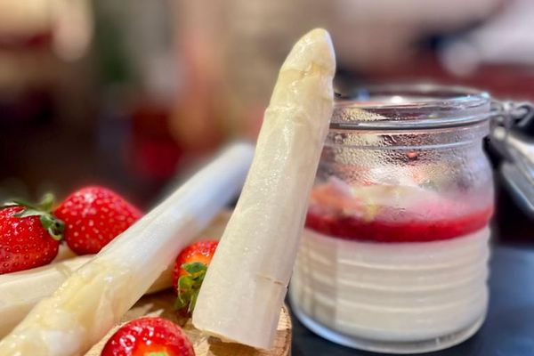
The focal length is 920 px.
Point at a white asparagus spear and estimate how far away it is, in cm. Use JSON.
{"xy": [271, 203], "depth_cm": 35.4}
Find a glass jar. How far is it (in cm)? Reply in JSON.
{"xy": [400, 222], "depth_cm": 38.4}
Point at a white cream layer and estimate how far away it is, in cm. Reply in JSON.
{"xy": [392, 285], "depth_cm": 38.7}
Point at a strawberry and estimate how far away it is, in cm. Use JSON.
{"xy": [94, 218], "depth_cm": 40.3}
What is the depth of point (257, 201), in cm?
35.6
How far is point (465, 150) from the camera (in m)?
0.399
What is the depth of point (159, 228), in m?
0.381
